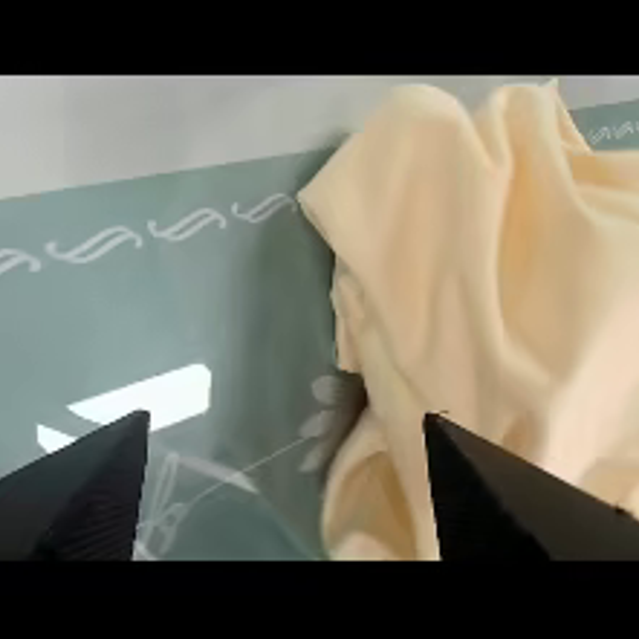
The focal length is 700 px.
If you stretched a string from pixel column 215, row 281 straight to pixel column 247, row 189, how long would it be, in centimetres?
3.6 cm.
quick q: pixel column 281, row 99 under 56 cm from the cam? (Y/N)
Y.
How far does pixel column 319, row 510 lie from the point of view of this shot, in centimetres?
35.3 cm.
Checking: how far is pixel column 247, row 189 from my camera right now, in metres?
0.255 m.
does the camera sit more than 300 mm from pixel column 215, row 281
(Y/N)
N.
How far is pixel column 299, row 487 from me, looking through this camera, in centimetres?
33.3 cm.
